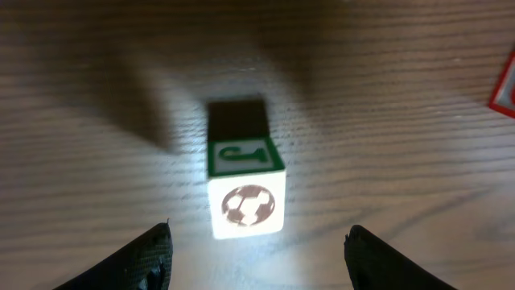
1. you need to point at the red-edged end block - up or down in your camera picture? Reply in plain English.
That's a move up.
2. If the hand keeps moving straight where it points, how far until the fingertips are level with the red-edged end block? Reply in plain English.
Still 0.063 m.
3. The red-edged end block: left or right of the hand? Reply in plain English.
Right, as far as I can tell.
